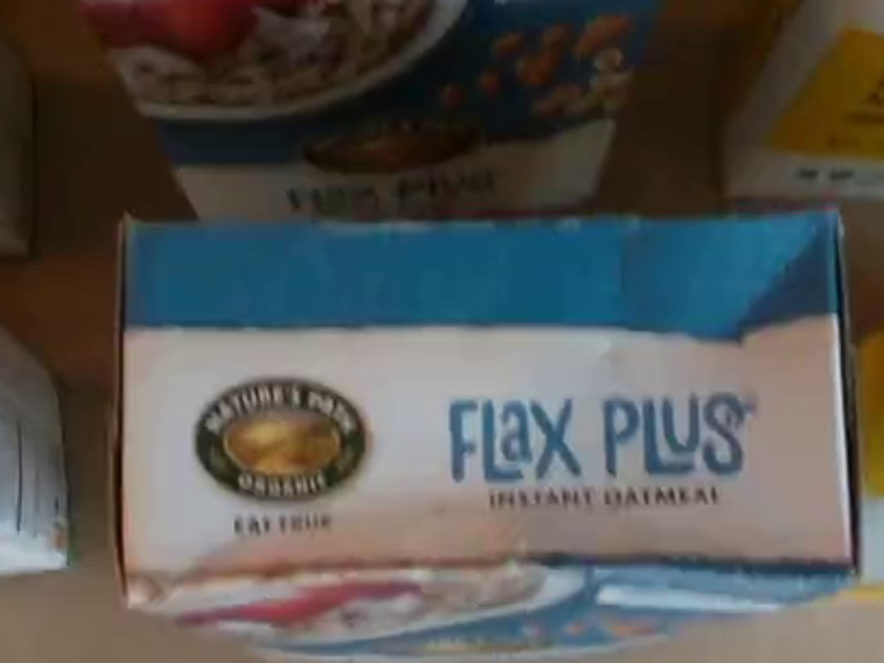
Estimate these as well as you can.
If I drew a straight line from the round dark logo near [274, 438] to the box near [534, 438], how long would it be?
(A) 2 cm
(B) 8 cm
(C) 4 cm
(D) 1 cm
(C) 4 cm
open gripper how much for the round dark logo near [274, 438]? A rough figure will do.
3 cm
